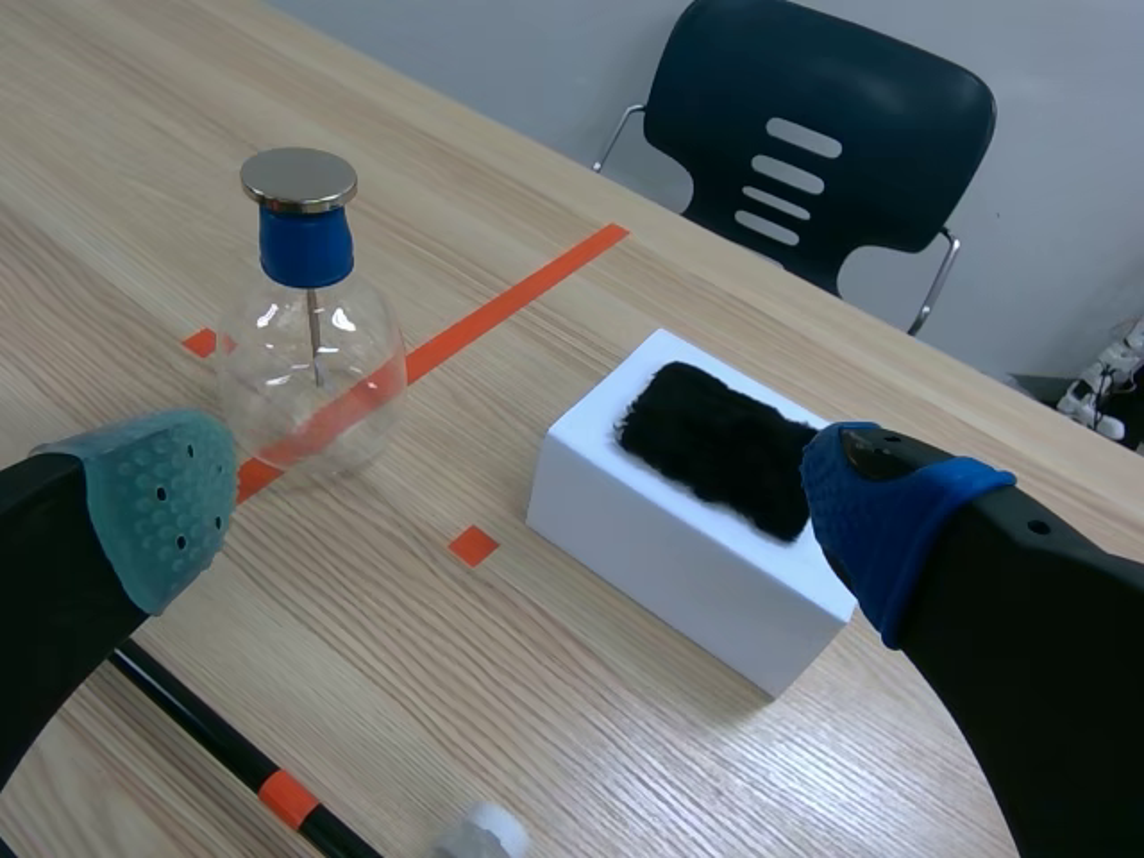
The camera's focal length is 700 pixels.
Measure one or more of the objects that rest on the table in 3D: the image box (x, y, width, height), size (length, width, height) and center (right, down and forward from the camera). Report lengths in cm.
1. clear glass bottle: [216, 148, 190, 327]; [8.2, 6.6, 15.6]; [-12.7, -4.2, 33.9] cm

